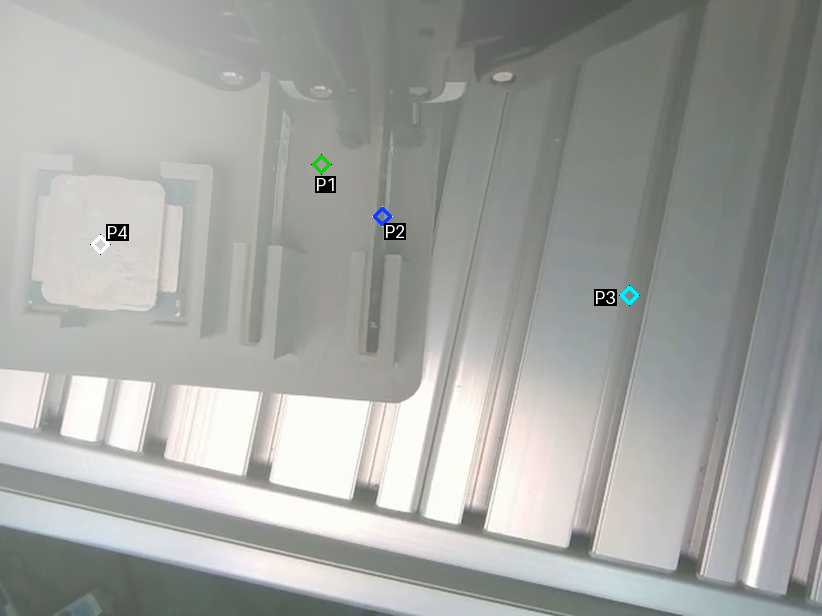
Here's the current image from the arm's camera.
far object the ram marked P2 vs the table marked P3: table
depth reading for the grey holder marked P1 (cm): 17
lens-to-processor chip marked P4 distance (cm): 16
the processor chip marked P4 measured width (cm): 4
